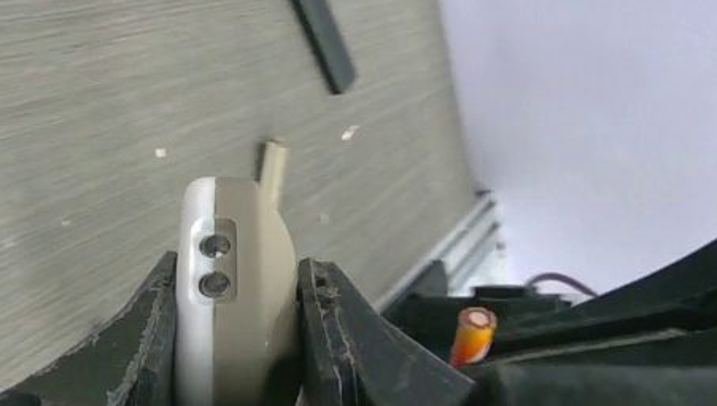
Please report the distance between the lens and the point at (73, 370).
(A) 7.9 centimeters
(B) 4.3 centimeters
A
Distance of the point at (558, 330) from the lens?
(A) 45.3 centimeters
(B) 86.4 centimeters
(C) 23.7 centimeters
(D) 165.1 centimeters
C
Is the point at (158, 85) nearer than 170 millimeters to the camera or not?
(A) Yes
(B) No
B
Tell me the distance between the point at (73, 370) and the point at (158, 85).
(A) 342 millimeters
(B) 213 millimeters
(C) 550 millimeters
A
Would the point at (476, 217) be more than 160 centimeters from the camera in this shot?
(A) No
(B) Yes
A
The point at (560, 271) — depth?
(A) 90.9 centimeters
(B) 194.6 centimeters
A
